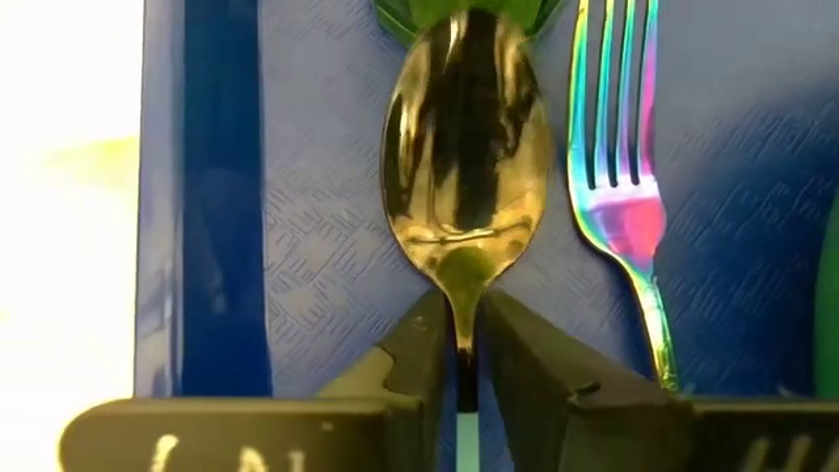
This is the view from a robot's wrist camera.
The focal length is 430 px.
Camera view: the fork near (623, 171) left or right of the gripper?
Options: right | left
right
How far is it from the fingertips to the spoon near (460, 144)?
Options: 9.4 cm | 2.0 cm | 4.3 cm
4.3 cm
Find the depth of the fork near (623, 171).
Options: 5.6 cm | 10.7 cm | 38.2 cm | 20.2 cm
10.7 cm
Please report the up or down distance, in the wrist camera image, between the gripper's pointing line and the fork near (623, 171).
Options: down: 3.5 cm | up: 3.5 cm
up: 3.5 cm
